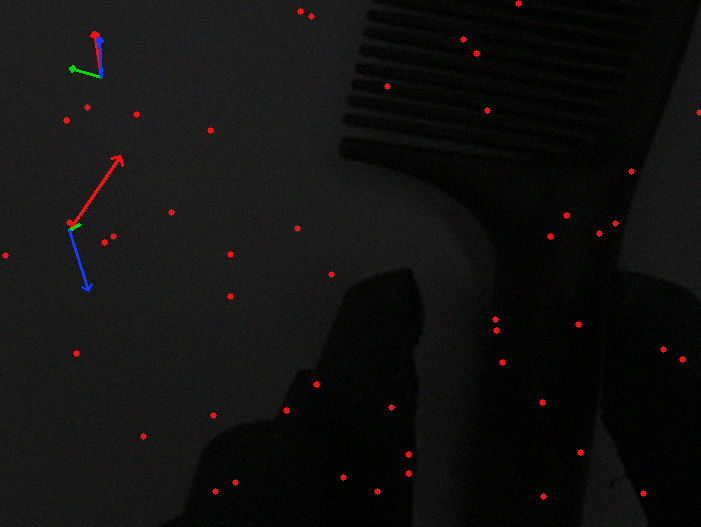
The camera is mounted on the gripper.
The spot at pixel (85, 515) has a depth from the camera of 12.1 cm.
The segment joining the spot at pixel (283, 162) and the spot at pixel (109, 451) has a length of 5.3 cm.
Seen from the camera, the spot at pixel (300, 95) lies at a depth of 11.5 cm.
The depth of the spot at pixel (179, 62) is 11.5 cm.
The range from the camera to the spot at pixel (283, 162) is 11.6 cm.
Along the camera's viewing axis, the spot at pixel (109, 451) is 12.0 cm out.
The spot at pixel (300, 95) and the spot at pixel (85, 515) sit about 7.5 cm from each other.
